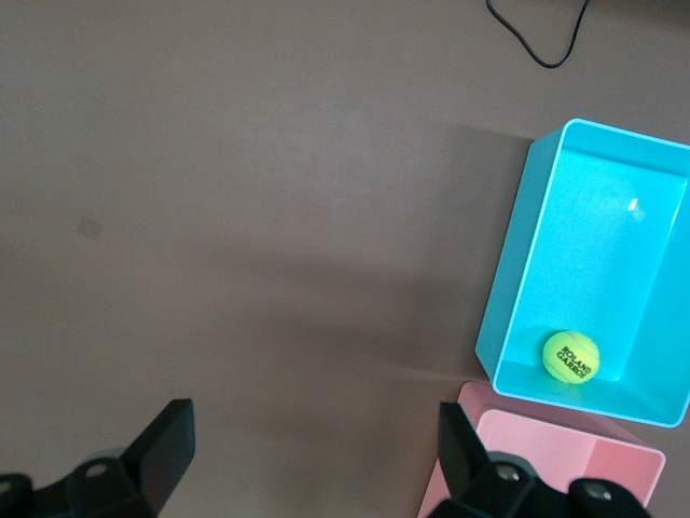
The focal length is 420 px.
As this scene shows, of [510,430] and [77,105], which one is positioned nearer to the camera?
[77,105]

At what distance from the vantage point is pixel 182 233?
0.555 metres

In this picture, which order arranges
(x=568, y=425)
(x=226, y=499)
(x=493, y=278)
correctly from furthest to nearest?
1. (x=226, y=499)
2. (x=493, y=278)
3. (x=568, y=425)

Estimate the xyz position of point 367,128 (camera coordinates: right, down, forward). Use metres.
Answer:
(0.025, -0.171, 0.542)

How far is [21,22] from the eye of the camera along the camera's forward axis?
0.515 meters

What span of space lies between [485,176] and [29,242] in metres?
0.615

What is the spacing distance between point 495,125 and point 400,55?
6.01 inches

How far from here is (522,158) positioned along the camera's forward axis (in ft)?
1.810

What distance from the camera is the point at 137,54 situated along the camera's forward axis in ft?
1.715

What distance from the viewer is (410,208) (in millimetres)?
557

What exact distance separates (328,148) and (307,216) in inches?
3.64

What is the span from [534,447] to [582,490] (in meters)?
0.600

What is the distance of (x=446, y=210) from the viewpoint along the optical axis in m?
0.559

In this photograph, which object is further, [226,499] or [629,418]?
[226,499]

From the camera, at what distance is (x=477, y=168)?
552 mm

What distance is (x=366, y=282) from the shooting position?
1.870ft

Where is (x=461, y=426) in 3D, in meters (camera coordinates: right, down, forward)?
(0.035, 0.051, 0.128)

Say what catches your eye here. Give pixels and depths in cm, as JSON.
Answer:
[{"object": "ball", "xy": [571, 355], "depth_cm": 54.1}]
